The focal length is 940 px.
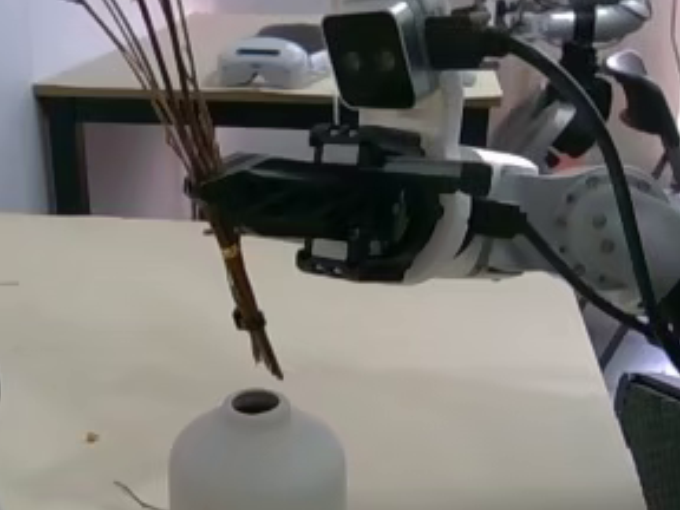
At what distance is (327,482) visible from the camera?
0.349 meters

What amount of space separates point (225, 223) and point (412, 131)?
0.296 ft

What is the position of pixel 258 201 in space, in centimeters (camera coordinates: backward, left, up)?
(-34.8, 3.1, 1.9)

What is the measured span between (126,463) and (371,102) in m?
0.248

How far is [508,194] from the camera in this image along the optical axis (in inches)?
16.13

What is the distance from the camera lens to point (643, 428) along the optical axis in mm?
99

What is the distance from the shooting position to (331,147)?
1.221 ft

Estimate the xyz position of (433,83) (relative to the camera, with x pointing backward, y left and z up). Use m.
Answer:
(-0.382, -0.036, 0.067)

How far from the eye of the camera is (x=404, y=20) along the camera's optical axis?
365 mm

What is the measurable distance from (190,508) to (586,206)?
0.692ft

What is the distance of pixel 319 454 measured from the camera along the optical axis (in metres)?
0.350

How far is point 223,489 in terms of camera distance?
0.344 m

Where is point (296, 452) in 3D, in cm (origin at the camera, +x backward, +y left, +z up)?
(-34.6, 1.7, -7.4)

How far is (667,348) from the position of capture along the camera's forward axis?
16.72 inches

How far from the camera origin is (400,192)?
372mm

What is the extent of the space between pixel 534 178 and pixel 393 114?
7.0cm
